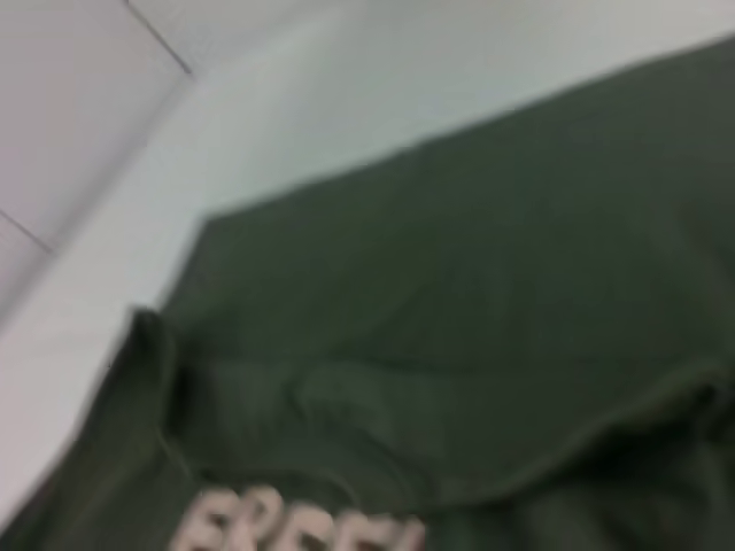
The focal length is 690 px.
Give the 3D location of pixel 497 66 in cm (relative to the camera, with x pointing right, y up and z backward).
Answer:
(10.6, 18.2, -60.1)

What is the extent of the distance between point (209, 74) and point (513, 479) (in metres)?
1.03

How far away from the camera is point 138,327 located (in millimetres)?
613

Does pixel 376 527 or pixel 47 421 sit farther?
pixel 47 421

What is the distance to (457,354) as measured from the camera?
1.266ft

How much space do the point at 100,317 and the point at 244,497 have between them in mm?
391

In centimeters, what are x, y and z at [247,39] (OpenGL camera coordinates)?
(-20.0, 37.7, -111.0)

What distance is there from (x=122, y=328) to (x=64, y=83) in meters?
0.52

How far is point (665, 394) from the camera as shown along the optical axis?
281 millimetres

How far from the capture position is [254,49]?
3.677 feet

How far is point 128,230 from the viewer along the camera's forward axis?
0.88 m

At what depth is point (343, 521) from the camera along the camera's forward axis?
1.158 ft

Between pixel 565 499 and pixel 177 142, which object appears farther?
pixel 177 142

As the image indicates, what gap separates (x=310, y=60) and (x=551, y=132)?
527mm

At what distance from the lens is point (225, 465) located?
438mm

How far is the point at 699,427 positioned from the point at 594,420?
4.1cm

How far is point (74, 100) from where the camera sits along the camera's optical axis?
1027mm

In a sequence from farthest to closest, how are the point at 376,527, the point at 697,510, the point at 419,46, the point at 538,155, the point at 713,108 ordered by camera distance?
the point at 419,46 → the point at 538,155 → the point at 713,108 → the point at 376,527 → the point at 697,510

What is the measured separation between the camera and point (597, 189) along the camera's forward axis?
1.351ft

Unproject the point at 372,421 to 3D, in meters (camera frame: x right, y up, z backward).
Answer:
(-0.001, -0.081, -0.389)

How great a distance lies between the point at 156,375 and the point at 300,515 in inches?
9.41

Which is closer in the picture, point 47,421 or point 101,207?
point 47,421

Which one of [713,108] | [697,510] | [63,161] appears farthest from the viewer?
[63,161]
